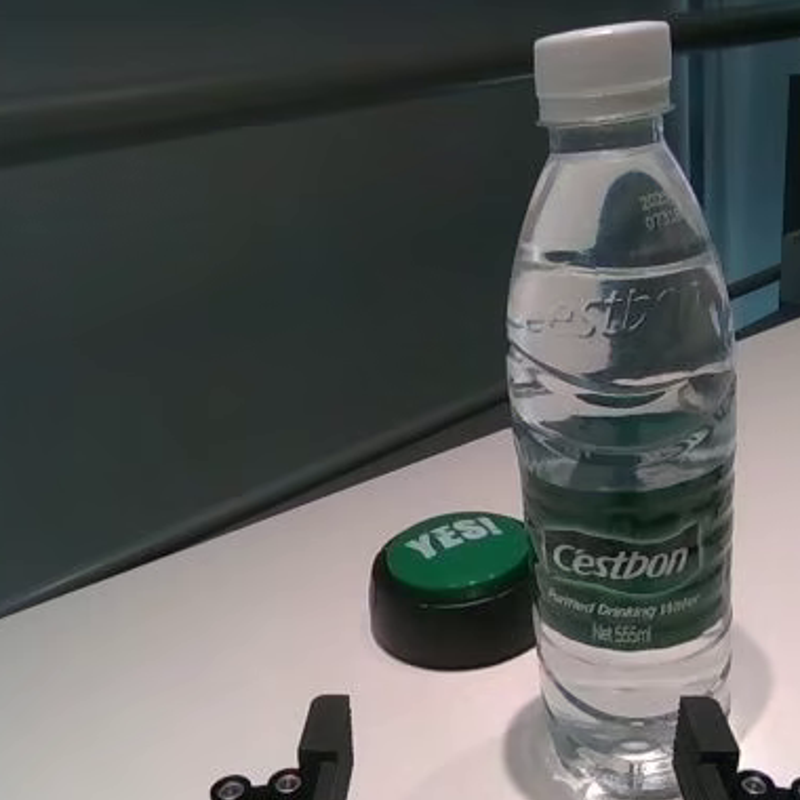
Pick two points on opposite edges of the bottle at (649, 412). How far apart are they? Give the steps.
Physical size ≈ 5.9 cm
Edges: (512, 421), (735, 407)
Size in the image = √((735 − 512)² + (421 − 407)²) = 223 px
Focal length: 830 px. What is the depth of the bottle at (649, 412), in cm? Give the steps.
Distance = focal length × physical size ÷ size in the image = 830 × 5.9 ÷ 223 = 22.0 cm
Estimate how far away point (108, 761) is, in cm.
32.2
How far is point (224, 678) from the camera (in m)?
0.359
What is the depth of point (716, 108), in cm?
131.6
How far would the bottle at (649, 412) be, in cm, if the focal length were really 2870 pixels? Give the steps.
Distance = focal length × physical size ÷ size in the image = 2870 × 5.9 ÷ 223 = 75.9 cm
